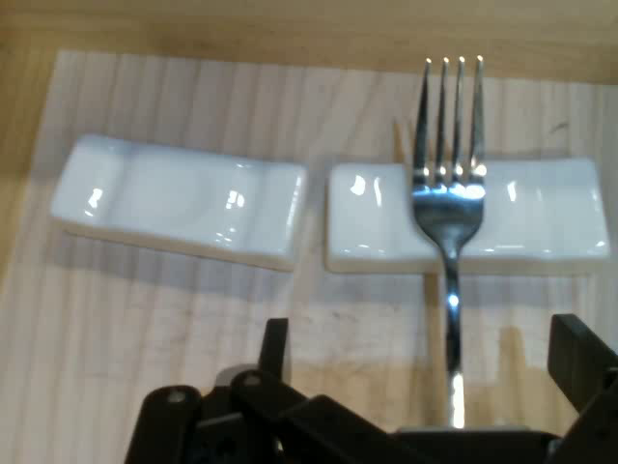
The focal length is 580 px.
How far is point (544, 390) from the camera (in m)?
0.225
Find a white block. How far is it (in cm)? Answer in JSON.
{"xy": [210, 205], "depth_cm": 24.0}
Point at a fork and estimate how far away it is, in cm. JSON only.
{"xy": [447, 198], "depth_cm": 22.2}
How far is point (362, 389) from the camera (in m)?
0.234
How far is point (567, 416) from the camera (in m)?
0.222
